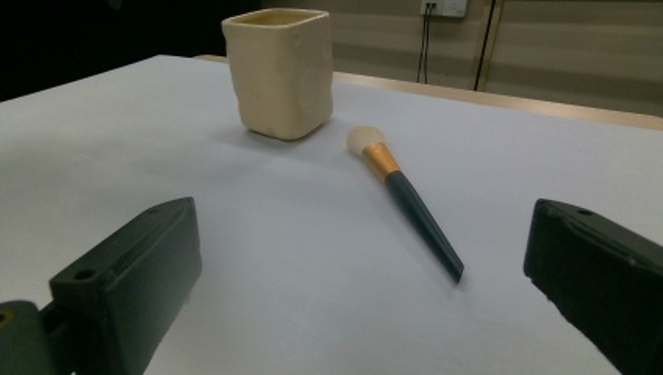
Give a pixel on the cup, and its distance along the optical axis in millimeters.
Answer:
(279, 71), 292 millimeters

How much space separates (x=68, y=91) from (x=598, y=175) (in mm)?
664

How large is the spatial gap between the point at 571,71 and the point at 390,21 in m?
0.727

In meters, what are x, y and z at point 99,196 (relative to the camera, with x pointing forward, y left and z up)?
(0.281, 0.193, -0.008)

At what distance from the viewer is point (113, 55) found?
1.060m

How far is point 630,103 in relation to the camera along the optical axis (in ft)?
4.006

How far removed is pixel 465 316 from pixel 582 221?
124 millimetres

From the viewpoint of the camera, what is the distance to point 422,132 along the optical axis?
348 millimetres

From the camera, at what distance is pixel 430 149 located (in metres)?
0.318

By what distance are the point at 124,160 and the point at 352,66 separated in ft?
4.771

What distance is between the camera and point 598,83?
123.7 centimetres

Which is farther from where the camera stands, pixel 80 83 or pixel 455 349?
pixel 80 83

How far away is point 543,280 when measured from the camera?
0.081 m

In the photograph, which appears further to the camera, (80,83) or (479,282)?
(80,83)

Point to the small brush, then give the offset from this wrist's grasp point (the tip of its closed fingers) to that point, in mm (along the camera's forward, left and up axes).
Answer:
(407,200), offset (127, -45, -3)

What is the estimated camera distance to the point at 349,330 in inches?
6.86

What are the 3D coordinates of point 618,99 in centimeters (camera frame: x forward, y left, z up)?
(123.2, -105.0, 32.0)

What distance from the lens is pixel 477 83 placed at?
56.30 inches

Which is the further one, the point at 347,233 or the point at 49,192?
the point at 49,192
